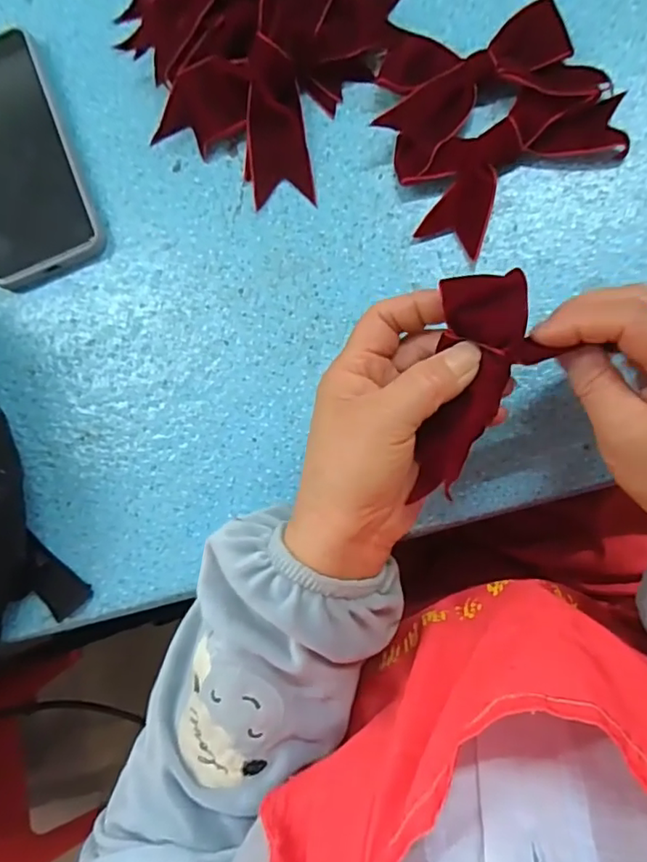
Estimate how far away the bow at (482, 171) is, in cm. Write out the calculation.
Opposite edges: (399, 177), (624, 95)
Actual size: about 14.4 cm
Size in the image = sqrt((624 - 399)^2 + (177 - 95)^2) = 239 px
Focal length: about 570 px
Depth = focal length * actual size / size in the image = 570 * 14.4 / 239 = 34.3 cm
